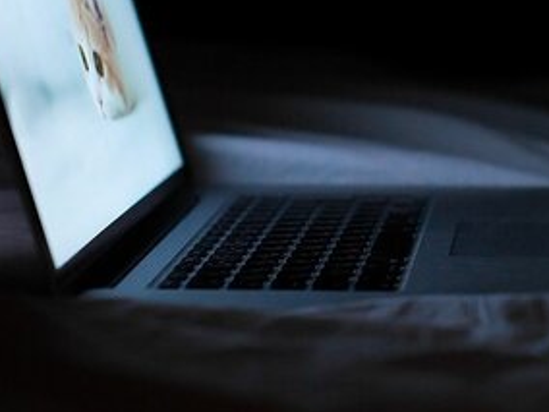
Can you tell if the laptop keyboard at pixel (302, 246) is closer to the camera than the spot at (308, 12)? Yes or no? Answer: yes
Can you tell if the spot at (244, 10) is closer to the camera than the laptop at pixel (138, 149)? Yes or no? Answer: no
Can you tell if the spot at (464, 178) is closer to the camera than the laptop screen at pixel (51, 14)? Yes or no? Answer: no
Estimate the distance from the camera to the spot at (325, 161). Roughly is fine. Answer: 38 inches
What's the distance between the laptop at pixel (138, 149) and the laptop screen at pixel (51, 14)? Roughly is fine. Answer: 4 inches
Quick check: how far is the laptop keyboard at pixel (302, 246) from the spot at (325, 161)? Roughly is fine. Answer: 6 inches
